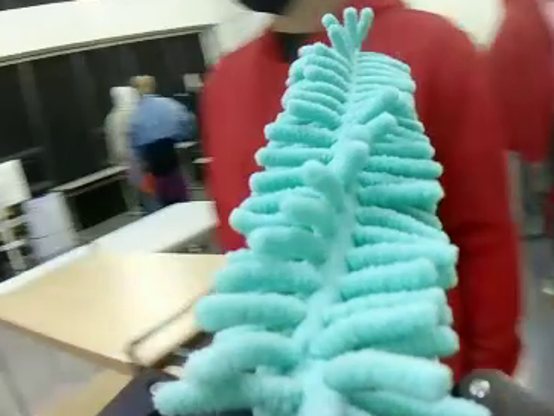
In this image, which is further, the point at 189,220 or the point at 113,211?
the point at 113,211

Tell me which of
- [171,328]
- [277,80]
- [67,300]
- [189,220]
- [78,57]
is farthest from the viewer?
[78,57]

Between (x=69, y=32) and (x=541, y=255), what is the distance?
5597 millimetres

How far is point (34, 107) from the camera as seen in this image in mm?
6252

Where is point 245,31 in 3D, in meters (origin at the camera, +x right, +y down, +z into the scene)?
(-0.428, -2.301, 6.919)

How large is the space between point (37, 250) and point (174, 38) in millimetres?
3368

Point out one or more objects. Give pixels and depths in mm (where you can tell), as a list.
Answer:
- duster [323, 287]
- shelf [110, 310]: 522 mm

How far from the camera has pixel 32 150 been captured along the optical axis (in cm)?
631.4

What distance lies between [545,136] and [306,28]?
5.987 ft

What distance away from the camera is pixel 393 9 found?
648 mm

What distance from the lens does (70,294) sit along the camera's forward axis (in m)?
0.604

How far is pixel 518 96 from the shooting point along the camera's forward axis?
2.131 m

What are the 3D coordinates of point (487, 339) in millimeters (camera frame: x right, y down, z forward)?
(301, 193, 738)

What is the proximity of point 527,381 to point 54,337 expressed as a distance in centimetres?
196.0

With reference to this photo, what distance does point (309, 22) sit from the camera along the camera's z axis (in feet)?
2.204

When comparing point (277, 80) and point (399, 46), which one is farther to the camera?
point (277, 80)

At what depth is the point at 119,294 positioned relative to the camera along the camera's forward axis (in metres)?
0.556

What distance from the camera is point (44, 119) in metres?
6.355
